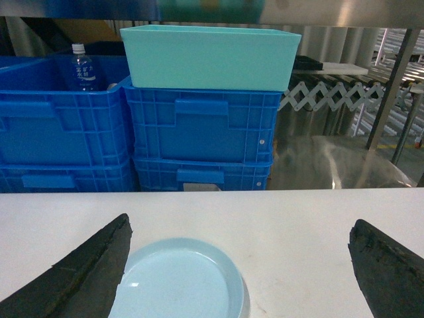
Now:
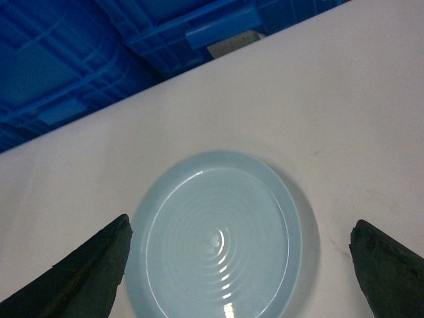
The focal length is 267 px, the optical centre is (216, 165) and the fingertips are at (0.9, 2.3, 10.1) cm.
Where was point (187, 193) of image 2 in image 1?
[158, 263]
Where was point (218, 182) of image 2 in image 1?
[183, 260]
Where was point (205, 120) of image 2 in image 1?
[178, 222]
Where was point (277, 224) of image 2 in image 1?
[224, 290]
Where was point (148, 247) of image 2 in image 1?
[119, 295]
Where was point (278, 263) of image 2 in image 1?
[222, 314]
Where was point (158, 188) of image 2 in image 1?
[135, 255]
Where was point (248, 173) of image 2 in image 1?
[206, 257]
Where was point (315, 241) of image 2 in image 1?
[247, 303]
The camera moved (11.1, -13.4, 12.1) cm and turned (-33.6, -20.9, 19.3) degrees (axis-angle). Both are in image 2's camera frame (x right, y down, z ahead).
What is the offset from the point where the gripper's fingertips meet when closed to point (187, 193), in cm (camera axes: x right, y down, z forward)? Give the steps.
Same point in image 1: (158, 263)
Lens distortion: small
Corrected for the turn = (158, 263) rotated by (33.6, 20.9, -19.3) degrees = (266, 99)
Disparity in y = 99 − 193 = -94 px
Pixels from centre = 99 − 165 = -66 px
Depth = (focal length × move down − pixels from centre × move ahead) / disparity = (267 × (-13.4) − (-66) × 12.1) / (-94) = (-3577.8 − (-798.6)) / (-94) = -2779.2 / (-94) = 29.6 cm
Right of the camera = (x − centre x) × depth / focal length = (187 − 216) × 29.6 / 267 = -3.2 cm
Down from the camera = (y − centre y) × depth / focal length = (193 − 165) × 29.6 / 267 = 3.1 cm
From the fingertips = (right, down, depth) − fingertips = (-3.2, 3.1, 29.6) − (0.9, 2.3, 10.1) = (-4.1, 0.8, 19.5) cm
Between the fingers? no
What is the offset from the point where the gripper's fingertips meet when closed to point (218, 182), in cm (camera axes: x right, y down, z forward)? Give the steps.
Same point in image 1: (183, 260)
Lens distortion: small
Corrected for the turn = (183, 260) rotated by (33.6, 20.9, -19.3) degrees = (289, 88)
Disparity in y = 88 − 182 = -94 px
Pixels from centre = 88 − 165 = -77 px
Depth = (focal length × move down − pixels from centre × move ahead) / disparity = (267 × (-13.4) − (-77) × 12.1) / (-94) = (-3577.8 − (-931.7)) / (-94) = -2646.1 / (-94) = 28.1 cm
Right of the camera = (x − centre x) × depth / focal length = (218 − 216) × 28.1 / 267 = 0.2 cm
Down from the camera = (y − centre y) × depth / focal length = (182 − 165) × 28.1 / 267 = 1.8 cm
From the fingertips = (right, down, depth) − fingertips = (0.2, 1.8, 28.1) − (0.9, 2.3, 10.1) = (-0.7, -0.5, 18.0) cm
Between the fingers? no
